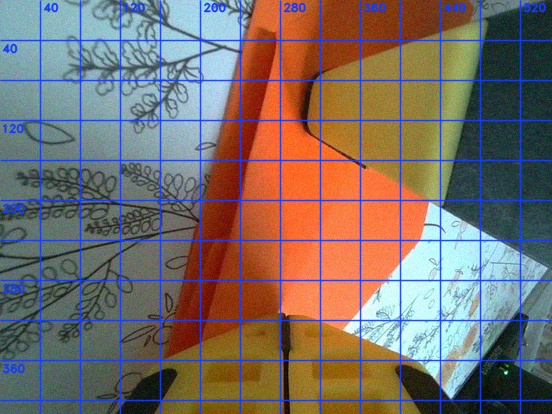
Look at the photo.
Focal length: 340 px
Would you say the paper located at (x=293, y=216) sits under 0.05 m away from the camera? No
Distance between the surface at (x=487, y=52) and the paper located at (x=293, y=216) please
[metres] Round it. 0.06
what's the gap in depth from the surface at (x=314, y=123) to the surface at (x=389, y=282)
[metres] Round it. 0.07
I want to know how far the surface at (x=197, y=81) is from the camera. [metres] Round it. 0.07
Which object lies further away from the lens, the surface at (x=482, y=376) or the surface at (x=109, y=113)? surface at (x=482, y=376)
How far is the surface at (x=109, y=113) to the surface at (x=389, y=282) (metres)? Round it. 0.13
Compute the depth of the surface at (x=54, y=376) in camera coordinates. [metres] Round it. 0.07
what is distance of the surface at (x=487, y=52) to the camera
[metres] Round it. 0.06
